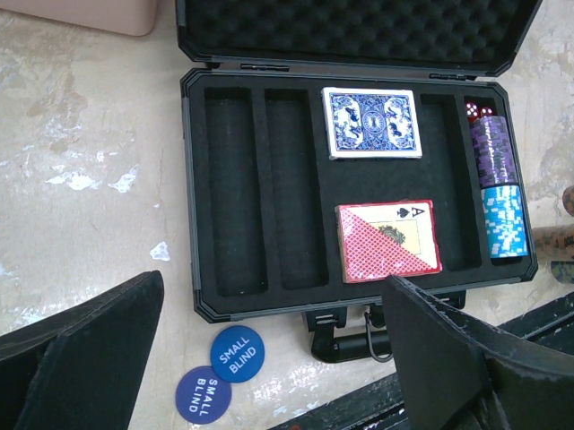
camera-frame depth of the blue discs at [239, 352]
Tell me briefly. Looks like 34.0cm.
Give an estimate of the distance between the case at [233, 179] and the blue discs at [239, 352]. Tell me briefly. Around 15.2cm.
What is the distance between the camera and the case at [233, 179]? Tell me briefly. Depth: 33.3cm.
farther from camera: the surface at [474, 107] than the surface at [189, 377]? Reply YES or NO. YES
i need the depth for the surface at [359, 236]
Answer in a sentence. That's 32.4cm.
